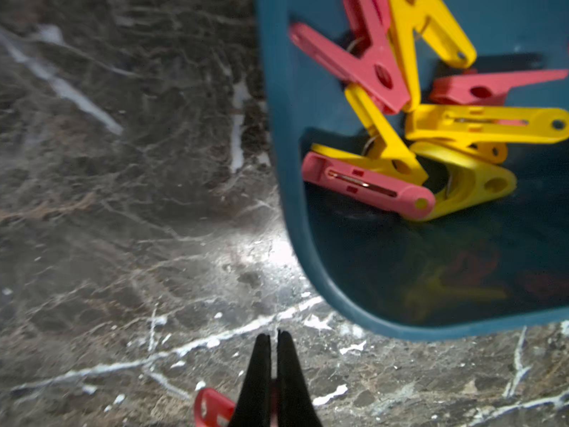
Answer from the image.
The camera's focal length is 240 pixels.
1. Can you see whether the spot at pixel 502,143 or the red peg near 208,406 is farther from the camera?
the spot at pixel 502,143
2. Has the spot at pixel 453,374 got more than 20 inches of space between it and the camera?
no
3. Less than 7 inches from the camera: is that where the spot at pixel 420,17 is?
yes
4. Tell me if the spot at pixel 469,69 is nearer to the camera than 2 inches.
no
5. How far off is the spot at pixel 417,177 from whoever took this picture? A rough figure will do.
approx. 5 inches
